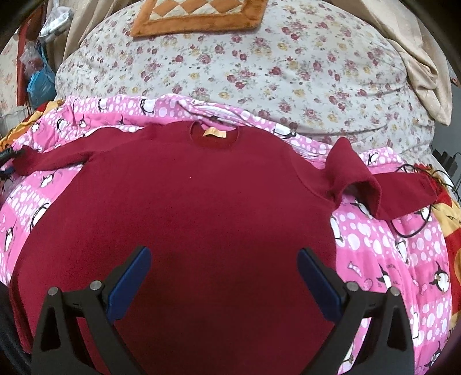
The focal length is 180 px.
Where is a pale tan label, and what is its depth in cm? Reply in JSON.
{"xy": [212, 130], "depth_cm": 33.6}
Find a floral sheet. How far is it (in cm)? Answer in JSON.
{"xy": [316, 71], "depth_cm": 30.8}
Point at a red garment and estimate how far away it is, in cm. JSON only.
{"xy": [223, 301], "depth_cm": 12.0}
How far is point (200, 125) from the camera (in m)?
0.359
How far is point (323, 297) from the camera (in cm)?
6.8
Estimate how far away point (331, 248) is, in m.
0.151
